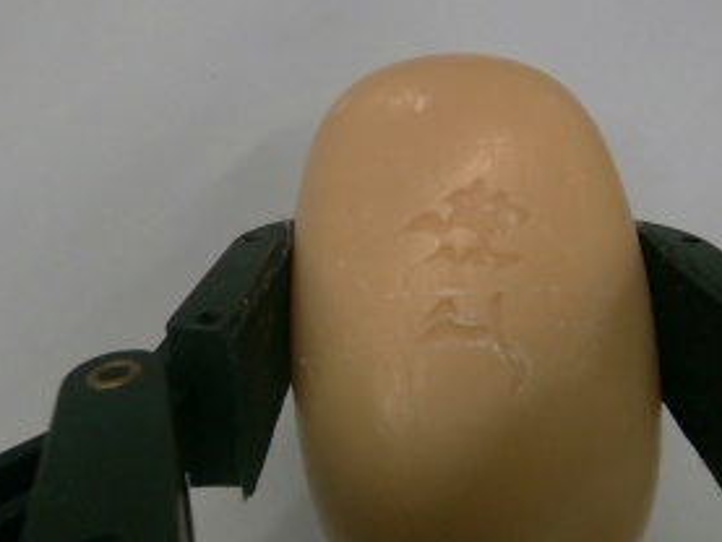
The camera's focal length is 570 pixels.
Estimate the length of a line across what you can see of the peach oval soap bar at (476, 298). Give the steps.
True size ≈ 5.2 cm
Opposite edges: (293, 298), (647, 298)
Size in pixels = 647 − 293 = 354 px
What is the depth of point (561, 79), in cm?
17.4
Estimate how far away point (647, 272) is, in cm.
8.9
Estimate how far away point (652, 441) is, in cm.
8.0
